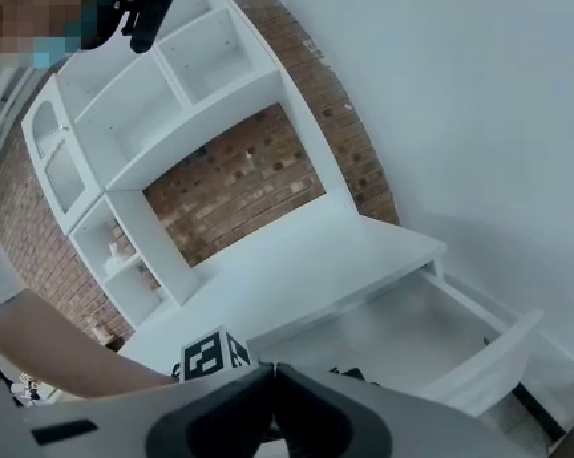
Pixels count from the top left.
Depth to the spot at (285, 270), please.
0.503 metres.
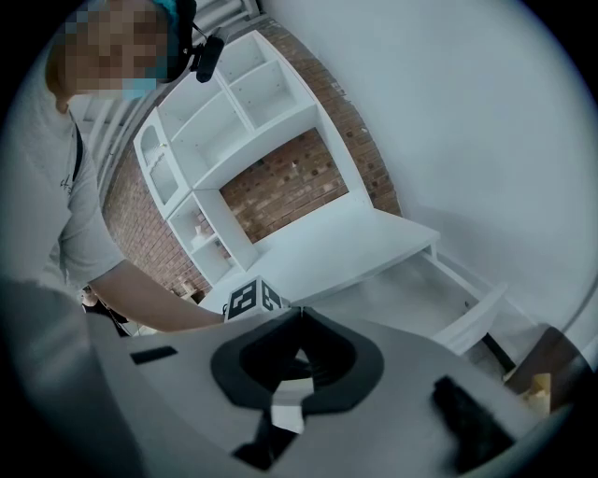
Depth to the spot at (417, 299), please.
0.265 metres.
